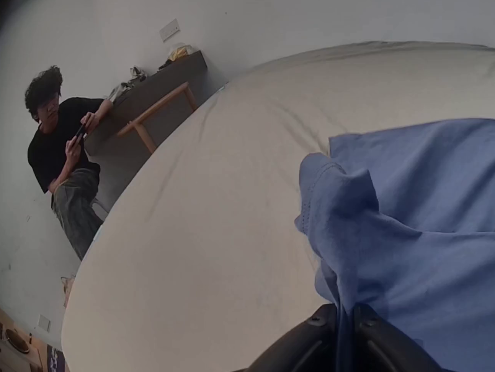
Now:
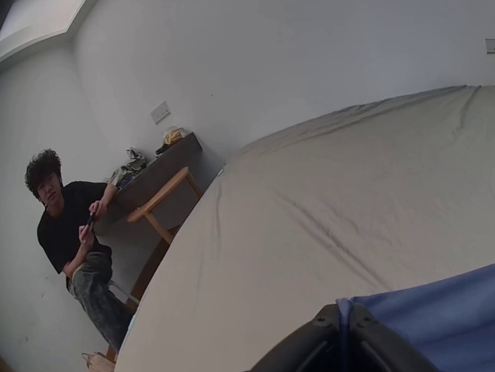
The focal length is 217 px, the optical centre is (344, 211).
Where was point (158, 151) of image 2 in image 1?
[161, 67]
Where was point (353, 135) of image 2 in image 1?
[368, 61]
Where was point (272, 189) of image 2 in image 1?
[267, 99]
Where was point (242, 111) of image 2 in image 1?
[254, 31]
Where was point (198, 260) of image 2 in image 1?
[172, 164]
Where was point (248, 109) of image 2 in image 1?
[261, 30]
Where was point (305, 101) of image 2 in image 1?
[324, 28]
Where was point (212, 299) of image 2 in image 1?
[173, 202]
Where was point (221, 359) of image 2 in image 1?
[161, 267]
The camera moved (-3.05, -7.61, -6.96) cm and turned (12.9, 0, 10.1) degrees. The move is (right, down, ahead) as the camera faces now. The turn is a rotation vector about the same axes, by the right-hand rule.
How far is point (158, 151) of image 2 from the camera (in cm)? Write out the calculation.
In image 1: (161, 67)
Lens distortion: too large to triangulate
Depth ≈ 102.0 cm
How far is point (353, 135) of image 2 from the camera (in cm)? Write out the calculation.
In image 1: (368, 61)
Lens distortion: too large to triangulate
Depth ≈ 80.0 cm
